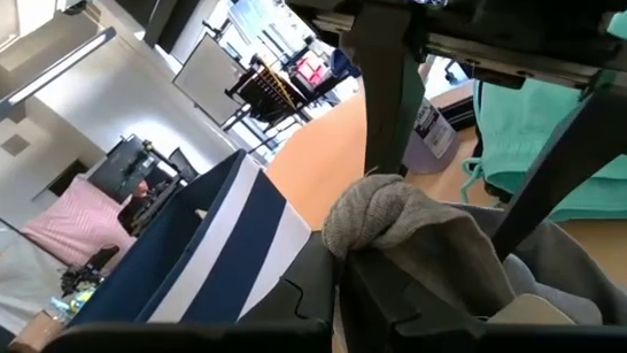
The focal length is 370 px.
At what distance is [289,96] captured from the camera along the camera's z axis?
235.1 centimetres

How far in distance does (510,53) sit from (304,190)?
0.884 m

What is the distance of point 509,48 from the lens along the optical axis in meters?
0.139

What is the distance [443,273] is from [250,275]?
379 millimetres

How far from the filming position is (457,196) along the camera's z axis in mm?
572

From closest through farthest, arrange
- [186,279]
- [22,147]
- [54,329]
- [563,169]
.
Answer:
[563,169], [186,279], [54,329], [22,147]

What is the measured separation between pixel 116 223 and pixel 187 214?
280.0cm

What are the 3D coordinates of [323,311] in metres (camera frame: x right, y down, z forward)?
(0.002, 0.023, 0.062)

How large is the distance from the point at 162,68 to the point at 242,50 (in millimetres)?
1276

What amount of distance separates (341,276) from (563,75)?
0.367ft

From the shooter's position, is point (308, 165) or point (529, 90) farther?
point (308, 165)

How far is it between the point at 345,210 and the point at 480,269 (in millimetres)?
43

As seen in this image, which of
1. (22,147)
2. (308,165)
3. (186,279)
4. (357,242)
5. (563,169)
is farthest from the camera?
(22,147)

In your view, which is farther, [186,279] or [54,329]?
[54,329]

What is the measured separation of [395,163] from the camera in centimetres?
16.2

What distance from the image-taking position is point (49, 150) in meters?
3.605

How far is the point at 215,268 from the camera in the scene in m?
0.412

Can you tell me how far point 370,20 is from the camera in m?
0.145

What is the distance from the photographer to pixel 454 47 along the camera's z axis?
0.150 metres

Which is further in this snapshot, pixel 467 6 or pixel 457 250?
pixel 467 6

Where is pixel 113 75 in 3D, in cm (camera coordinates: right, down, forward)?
(-216.2, -108.8, 391.8)

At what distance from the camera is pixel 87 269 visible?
2.882 m

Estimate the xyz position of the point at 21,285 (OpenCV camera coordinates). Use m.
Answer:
(-2.452, 0.914, 2.954)
